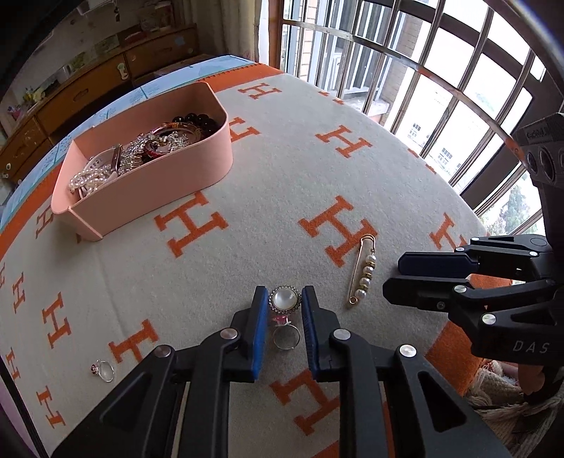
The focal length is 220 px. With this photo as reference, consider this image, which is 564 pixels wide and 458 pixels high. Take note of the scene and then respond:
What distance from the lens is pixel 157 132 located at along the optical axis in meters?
0.178

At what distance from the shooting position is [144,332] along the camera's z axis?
0.382 ft

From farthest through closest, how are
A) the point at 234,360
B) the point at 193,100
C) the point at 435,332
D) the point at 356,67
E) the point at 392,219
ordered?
the point at 356,67
the point at 193,100
the point at 392,219
the point at 435,332
the point at 234,360

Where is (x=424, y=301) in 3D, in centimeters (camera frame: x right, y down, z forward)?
(7.9, 3.4, 9.5)

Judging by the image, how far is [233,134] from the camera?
7.98 inches

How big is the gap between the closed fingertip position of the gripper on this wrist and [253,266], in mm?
27

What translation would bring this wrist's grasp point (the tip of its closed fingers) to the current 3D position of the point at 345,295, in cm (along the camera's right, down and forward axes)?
(4.3, 0.3, 0.6)

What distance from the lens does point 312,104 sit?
0.784ft

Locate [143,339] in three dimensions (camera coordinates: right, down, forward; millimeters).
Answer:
(-93, 68, 114)

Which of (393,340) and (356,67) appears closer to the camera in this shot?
(393,340)

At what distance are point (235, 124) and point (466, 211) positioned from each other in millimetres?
279

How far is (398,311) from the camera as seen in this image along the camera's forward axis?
0.131 m

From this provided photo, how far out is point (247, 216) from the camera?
6.27 inches

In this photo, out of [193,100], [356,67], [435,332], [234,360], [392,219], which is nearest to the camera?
[234,360]

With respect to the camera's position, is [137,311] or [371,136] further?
[371,136]

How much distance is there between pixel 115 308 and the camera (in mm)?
121

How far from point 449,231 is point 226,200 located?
0.685ft

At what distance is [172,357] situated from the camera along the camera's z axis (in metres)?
0.063

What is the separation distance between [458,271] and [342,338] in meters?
0.104

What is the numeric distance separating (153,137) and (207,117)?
6.4 centimetres

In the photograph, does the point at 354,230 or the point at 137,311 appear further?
the point at 354,230

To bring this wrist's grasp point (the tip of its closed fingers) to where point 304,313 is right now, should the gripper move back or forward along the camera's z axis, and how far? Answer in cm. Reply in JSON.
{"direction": "back", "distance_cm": 3.1}

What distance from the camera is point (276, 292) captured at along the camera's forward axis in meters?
0.130

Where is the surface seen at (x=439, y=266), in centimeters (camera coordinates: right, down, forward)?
(10.9, 1.9, 11.8)

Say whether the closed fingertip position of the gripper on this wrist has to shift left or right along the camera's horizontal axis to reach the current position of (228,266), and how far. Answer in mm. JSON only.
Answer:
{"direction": "left", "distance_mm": 35}

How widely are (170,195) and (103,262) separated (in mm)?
83

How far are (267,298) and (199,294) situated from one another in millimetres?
50
